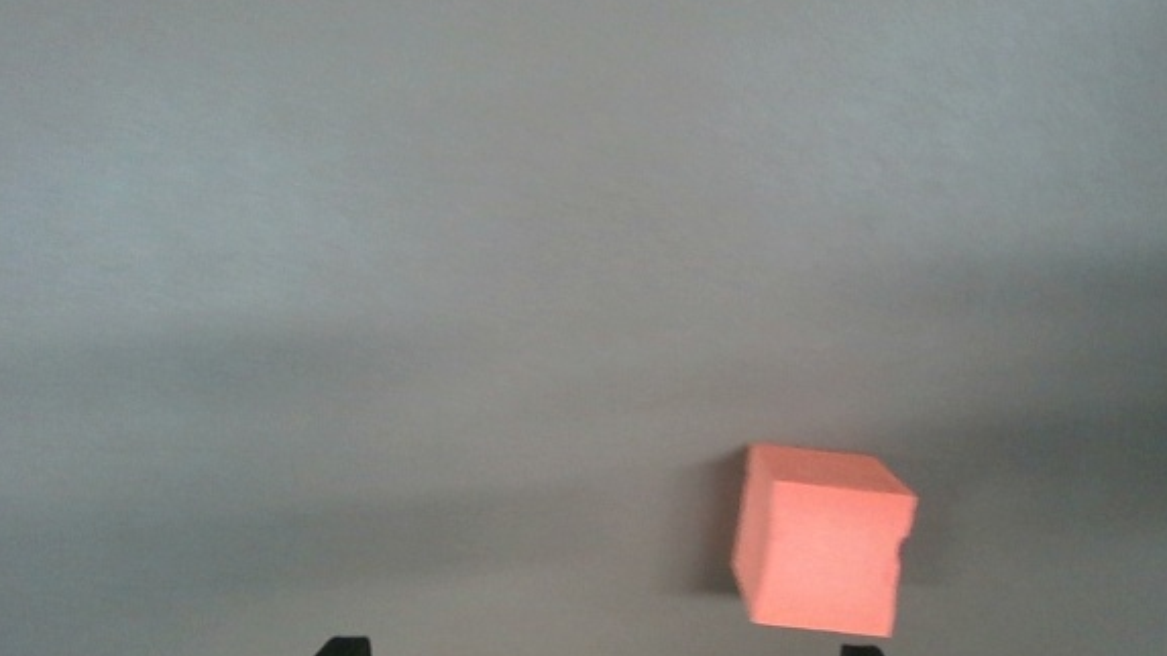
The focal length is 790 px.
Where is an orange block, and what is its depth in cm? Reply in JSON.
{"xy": [823, 528], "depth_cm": 31.6}
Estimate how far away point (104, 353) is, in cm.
35.3
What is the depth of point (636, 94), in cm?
33.8
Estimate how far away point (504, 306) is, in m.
0.354
